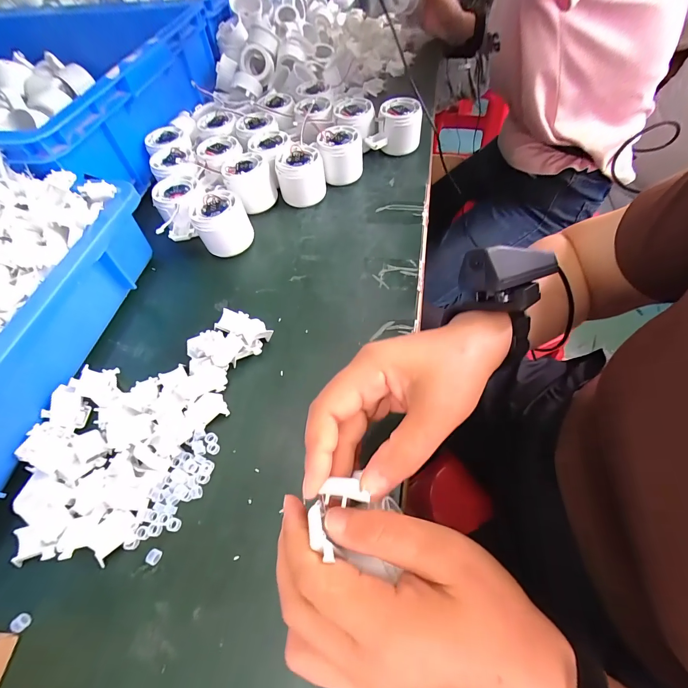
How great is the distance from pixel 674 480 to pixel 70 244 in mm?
486

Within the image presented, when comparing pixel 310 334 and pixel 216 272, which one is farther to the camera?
pixel 216 272

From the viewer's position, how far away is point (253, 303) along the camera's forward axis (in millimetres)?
363

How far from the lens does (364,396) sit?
187 millimetres

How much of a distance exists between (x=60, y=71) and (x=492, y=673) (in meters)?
0.934

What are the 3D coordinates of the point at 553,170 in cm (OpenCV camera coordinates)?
(39.4, -32.7, 63.5)

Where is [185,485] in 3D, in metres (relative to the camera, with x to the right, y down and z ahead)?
(-0.121, 0.108, 0.258)

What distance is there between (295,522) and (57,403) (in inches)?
9.62

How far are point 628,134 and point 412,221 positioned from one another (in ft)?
1.652

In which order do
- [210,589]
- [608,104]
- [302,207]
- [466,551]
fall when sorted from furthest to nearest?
[608,104], [302,207], [210,589], [466,551]

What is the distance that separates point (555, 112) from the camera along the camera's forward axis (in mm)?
544

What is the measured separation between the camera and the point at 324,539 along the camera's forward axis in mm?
165

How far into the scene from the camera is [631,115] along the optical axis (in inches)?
22.25

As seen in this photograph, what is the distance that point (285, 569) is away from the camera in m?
0.168

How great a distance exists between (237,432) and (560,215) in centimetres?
75.2

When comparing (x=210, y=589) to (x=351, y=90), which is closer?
(x=210, y=589)

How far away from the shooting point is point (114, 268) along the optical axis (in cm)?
33.1

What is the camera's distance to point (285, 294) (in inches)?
14.21

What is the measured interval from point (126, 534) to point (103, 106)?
0.448 meters

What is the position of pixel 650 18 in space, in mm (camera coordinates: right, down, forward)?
(416, -442, 459)

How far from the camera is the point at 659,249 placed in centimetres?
22.9

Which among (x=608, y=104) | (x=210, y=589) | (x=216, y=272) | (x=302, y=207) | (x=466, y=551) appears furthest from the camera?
(x=608, y=104)

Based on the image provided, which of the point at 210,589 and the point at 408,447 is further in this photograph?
the point at 210,589
